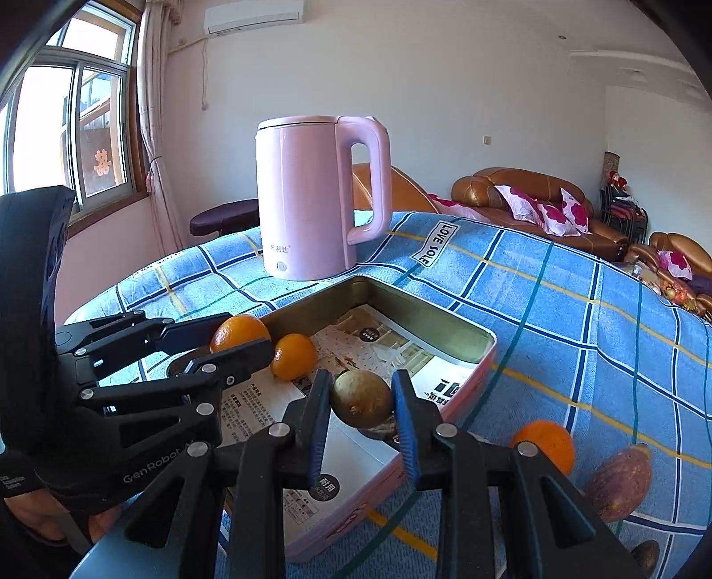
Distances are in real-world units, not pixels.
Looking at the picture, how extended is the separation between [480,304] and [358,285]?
5.59 inches

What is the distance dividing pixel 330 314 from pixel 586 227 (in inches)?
121.07

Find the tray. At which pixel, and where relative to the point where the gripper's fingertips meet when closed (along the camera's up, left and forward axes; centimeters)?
(445, 319), offset (2.6, -6.8, 8.5)

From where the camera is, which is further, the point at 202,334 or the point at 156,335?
the point at 202,334

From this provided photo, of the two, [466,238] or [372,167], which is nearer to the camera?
[372,167]

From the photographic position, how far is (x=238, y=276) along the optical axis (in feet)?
1.179

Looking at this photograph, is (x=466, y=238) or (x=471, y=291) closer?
(x=471, y=291)

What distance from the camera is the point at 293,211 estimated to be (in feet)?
1.046

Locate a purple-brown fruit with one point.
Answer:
(620,483)

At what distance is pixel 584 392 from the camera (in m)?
0.170

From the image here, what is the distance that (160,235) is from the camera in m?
1.595

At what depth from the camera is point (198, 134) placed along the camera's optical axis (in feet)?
5.165

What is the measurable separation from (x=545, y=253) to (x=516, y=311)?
0.115 m

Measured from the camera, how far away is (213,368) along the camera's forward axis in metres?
0.111

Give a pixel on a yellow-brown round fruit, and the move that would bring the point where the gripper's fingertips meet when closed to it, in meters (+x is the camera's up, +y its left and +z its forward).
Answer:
(362, 396), offset (0.002, 0.000, -0.028)

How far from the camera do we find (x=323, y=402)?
0.324ft

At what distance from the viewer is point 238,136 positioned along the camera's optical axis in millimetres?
1688

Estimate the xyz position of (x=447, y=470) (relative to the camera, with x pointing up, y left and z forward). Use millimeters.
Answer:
(-46, -25, 63)

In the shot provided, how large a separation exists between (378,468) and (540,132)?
345.6 centimetres

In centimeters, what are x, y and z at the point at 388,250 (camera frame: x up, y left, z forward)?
(8.5, -4.4, 40.4)
